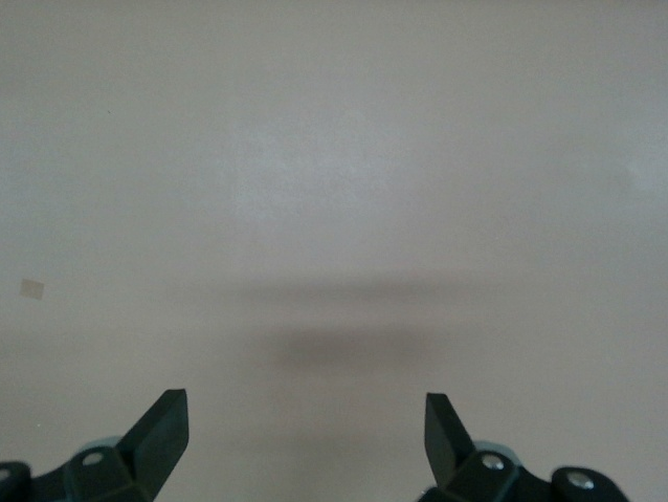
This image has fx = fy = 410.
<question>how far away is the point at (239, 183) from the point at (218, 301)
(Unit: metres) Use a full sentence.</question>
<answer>The straight-line distance between the point at (218, 301) and the point at (239, 183) is 0.163m.</answer>
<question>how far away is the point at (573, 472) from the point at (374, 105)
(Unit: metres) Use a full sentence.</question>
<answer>The straight-line distance between the point at (374, 105) and the point at (573, 472) is 0.511m.</answer>
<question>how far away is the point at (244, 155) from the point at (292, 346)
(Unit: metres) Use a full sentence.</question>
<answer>The straight-line distance between the point at (292, 346) and the point at (244, 155) is 0.270m.</answer>
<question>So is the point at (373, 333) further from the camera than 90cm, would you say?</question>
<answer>no</answer>
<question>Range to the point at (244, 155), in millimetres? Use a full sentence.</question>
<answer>The point at (244, 155) has a depth from the camera of 545mm.</answer>
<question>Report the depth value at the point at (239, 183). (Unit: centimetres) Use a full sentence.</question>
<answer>Measured from the camera, the point at (239, 183) is 54.8cm away.</answer>
